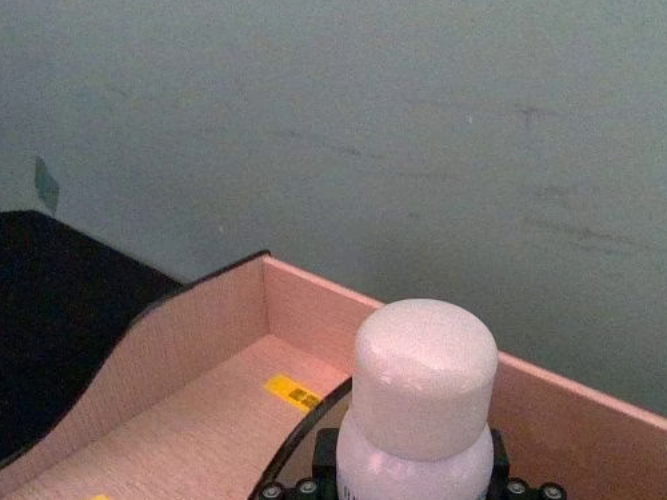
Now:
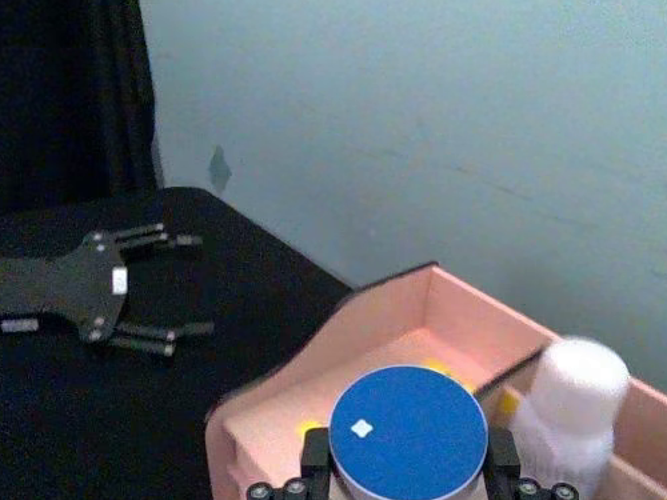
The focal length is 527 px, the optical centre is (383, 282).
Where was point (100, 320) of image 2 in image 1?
out of view
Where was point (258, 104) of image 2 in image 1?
[66, 98]
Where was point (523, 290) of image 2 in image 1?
[393, 268]
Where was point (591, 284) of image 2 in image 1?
[464, 248]
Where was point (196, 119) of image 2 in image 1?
[7, 129]
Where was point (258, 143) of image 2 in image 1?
[78, 145]
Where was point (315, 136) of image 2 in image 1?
[135, 125]
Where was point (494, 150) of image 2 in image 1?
[327, 104]
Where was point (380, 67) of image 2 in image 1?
[184, 25]
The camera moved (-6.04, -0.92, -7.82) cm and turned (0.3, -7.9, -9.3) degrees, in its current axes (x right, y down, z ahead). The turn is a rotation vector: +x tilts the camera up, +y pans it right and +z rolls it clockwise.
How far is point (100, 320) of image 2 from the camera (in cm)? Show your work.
Match in image 1: out of view, so can't triangulate
Depth ≈ 31.5 cm
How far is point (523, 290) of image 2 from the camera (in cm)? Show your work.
Match in image 1: (393, 268)
Lens distortion: small
Corrected for the turn = (393, 268) rotated by (-0.3, 7.9, 9.3) degrees = (468, 278)
Disparity in x = 468 − 523 = -55 px
Pixels from centre = 468 − 383 = 85 px
Depth = (focal length × move right − pixels from centre × move ahead) / disparity = (527 × (-6.04) − 85 × (-7.82)) / (-55) = (-3183.08 − (-664.7)) / (-55) = -2518.38 / (-55) = 45.8 cm
